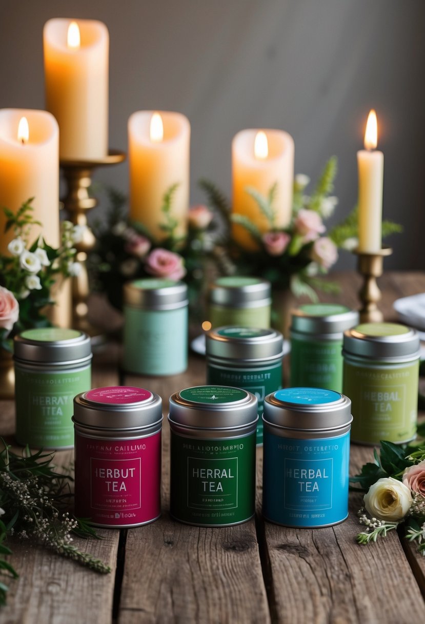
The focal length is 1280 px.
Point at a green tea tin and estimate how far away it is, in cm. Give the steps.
Position in the image: (213, 455)
Edges: (211, 525), (213, 386)
Apparent span = sqrt((213 - 211)^2 + (525 - 386)^2) = 139 px
Actual span: about 9.6 cm
Distance from the camera = focal length * actual span / apparent span = 1280 * 9.6 / 139 = 88.4 cm
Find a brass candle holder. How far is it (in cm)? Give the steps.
Position in the image: (79, 217)
Edges: (81, 329), (84, 161)
Apparent span = sqrt((84 - 81)^2 + (329 - 161)^2) = 168 px
Actual span: about 17.0 cm
Distance from the camera = focal length * actual span / apparent span = 1280 * 17.0 / 168 = 129.5 cm
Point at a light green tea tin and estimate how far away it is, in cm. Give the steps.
Position in the image: (381, 381)
Edges: (379, 323), (385, 439)
Apparent span = sqrt((385 - 379)^2 + (439 - 323)^2) = 116 px
Actual span: about 9.3 cm
Distance from the camera = focal length * actual span / apparent span = 1280 * 9.3 / 116 = 102.6 cm
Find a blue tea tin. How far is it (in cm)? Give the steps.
Position in the image: (306, 457)
Edges: (305, 527), (307, 387)
Apparent span = sqrt((307 - 305)^2 + (527 - 387)^2) = 140 px
Actual span: about 9.6 cm
Distance from the camera = focal length * actual span / apparent span = 1280 * 9.6 / 140 = 87.8 cm
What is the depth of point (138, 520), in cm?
88.3
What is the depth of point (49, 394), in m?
1.010
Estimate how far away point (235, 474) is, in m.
0.874
